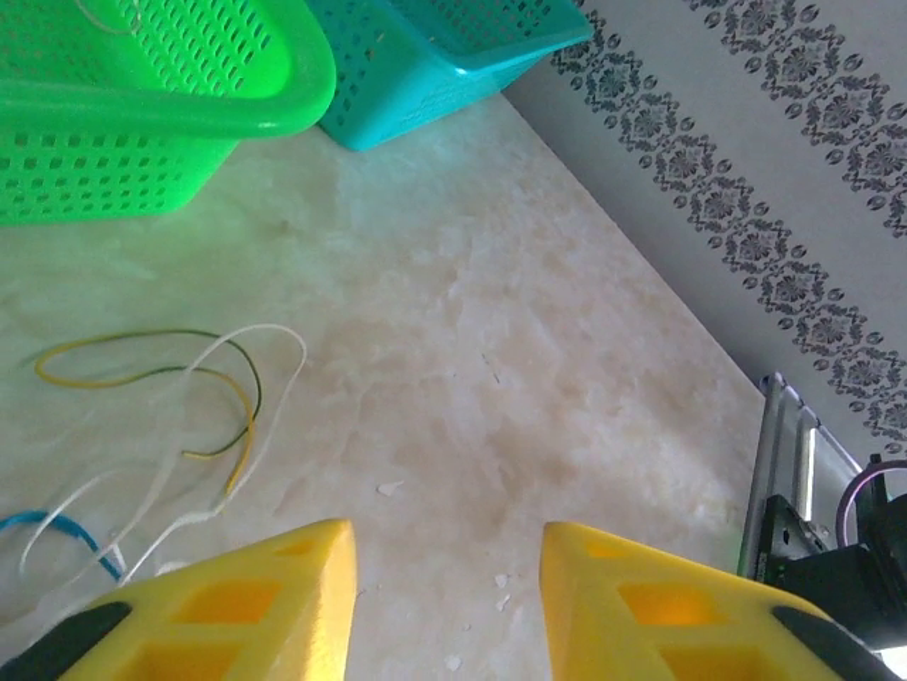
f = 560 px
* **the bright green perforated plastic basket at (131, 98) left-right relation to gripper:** left
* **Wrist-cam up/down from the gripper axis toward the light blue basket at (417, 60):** up
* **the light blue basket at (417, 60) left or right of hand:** left
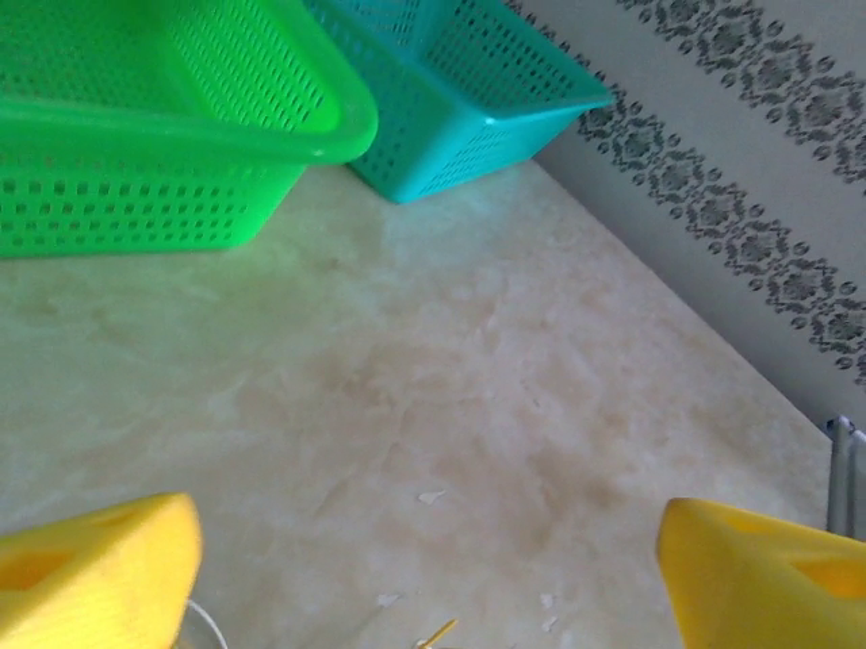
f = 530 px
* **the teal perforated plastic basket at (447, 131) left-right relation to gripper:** right
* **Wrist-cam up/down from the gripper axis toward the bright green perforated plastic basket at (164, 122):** up
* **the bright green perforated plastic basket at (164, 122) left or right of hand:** left
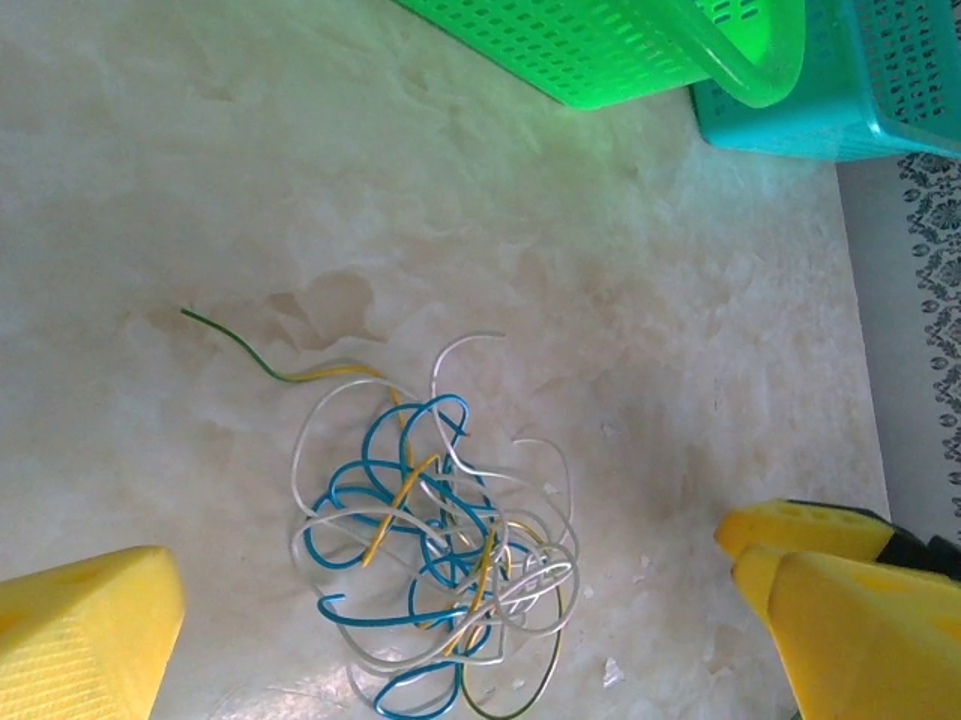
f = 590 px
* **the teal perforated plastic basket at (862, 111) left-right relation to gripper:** right
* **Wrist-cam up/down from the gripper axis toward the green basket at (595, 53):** up
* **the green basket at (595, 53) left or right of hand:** right
